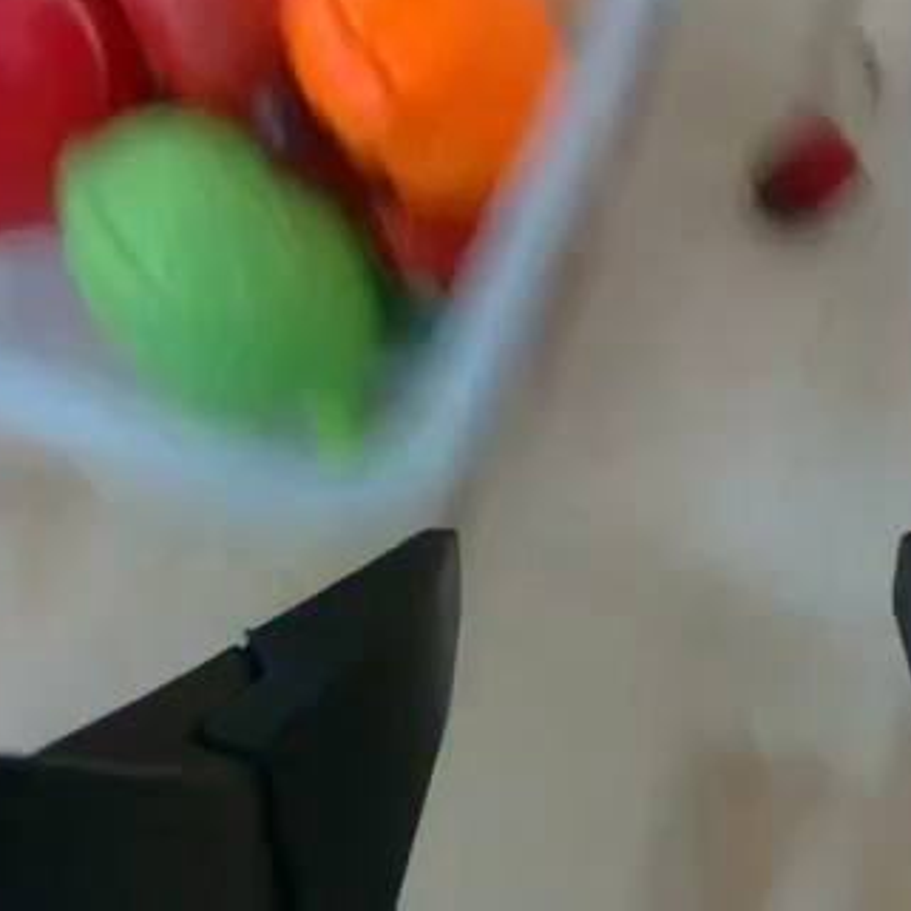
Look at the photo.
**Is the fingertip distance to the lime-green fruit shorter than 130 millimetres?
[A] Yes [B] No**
A

